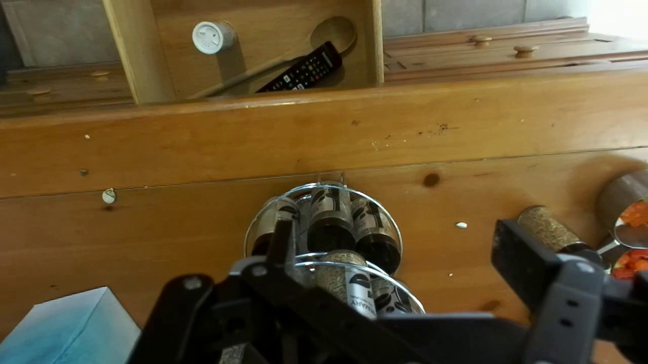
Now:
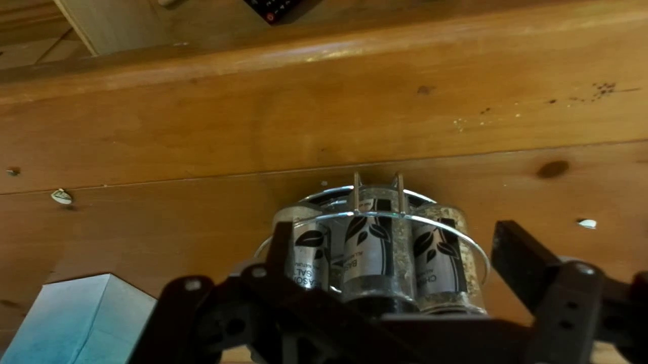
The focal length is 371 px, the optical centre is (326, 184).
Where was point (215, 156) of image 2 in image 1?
[230, 164]
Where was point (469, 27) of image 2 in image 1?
[374, 91]
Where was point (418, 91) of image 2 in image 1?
[352, 123]
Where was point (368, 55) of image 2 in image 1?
[326, 101]
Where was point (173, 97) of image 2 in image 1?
[216, 120]
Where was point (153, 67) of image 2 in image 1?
[209, 102]
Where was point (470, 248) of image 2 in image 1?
[386, 218]
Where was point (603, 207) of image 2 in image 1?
[467, 211]
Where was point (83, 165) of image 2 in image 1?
[137, 168]
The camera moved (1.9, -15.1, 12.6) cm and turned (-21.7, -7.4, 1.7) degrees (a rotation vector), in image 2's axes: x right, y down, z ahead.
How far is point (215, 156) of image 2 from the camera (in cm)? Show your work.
In image 1: (230, 164)
Lens distortion: small
With the camera's turn undone = (230, 164) rotated by (21.7, 7.4, -1.7) degrees = (271, 18)
Shift in y = 18 - 156 = -138 px
Pixels from centre = 18 - 184 = -166 px
Depth = (focal length * move down - pixels from centre * move ahead) / shift = (371 * (-15.1) - (-166) * 12.6) / (-138) = (-5602.1 - (-2091.6)) / (-138) = -3510.5 / (-138) = 25.4 cm
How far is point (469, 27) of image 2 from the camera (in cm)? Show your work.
In image 1: (374, 91)
Lens distortion: small
With the camera's turn undone = (374, 91) rotated by (21.7, 7.4, -1.7) degrees = (433, -92)
Shift in y = -92 - 27 = -119 px
Pixels from centre = -92 - 184 = -276 px
Depth = (focal length * move down - pixels from centre * move ahead) / shift = (371 * (-15.1) - (-276) * 12.6) / (-119) = (-5602.1 - (-3477.6)) / (-119) = -2124.5 / (-119) = 17.9 cm
